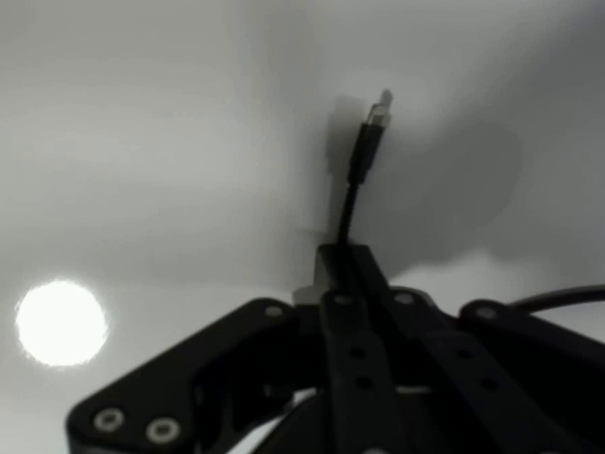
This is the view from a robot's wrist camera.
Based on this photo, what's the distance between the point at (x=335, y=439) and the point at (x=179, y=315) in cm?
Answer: 11.8
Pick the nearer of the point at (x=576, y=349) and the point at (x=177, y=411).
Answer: point at (x=177, y=411)
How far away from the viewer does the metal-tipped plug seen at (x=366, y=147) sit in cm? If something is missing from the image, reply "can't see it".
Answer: 16.1
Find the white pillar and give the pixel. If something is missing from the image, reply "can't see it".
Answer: can't see it
